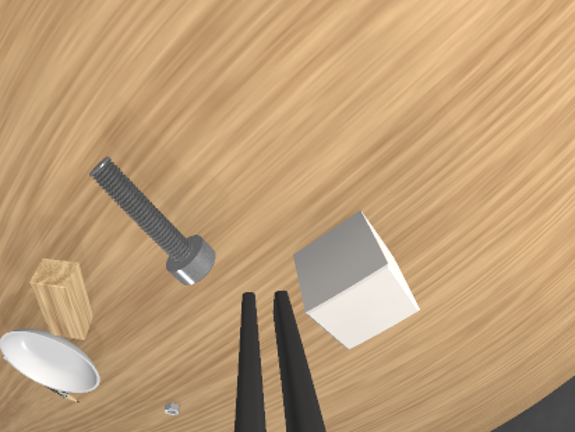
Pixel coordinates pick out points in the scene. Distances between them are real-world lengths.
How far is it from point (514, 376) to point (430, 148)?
0.492m

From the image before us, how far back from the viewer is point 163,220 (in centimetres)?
20.0

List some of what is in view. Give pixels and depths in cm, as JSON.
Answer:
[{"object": "nut", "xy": [172, 408], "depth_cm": 34.9}, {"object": "bolt", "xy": [183, 253], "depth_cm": 20.9}, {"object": "block", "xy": [352, 283], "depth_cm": 19.6}, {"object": "bowl", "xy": [49, 360], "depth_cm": 28.8}]

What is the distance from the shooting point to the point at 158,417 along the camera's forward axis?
378 millimetres

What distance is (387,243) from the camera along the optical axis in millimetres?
255

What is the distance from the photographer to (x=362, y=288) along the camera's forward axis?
7.69 inches

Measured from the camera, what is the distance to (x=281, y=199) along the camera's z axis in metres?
0.221

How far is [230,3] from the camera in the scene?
15.3 centimetres

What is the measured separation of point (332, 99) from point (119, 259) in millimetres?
178

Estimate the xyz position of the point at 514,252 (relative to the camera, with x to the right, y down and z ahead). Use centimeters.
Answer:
(21.4, 3.4, 28.7)

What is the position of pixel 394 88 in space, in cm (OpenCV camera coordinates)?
(6.3, -7.2, 19.0)

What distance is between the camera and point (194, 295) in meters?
0.258

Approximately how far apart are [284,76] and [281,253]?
12.0cm

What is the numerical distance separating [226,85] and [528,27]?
201 mm

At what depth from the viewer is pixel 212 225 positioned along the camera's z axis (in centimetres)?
22.5
